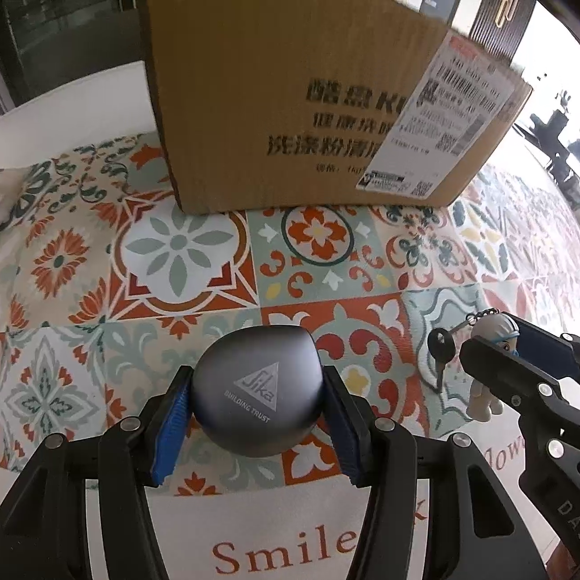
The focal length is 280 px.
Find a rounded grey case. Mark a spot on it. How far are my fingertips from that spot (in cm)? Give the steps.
Where the fingertips would meet: at (256, 374), depth ≈ 13.1 cm
Rounded grey case: at (257, 392), depth ≈ 9.9 cm
Forward = object depth - fingertip depth = 9.9 - 13.1 = -3.2 cm
Right of the fingertips ≈ 0.1 cm
Down from the fingertips ≈ -0.1 cm
Total distance = √(forward² + right² + down²) = √((-3.2)² + 0.1² + (-0.1)²) = 3.2 cm
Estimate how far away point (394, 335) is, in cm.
15.6
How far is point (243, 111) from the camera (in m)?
0.11
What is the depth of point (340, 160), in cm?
14.4
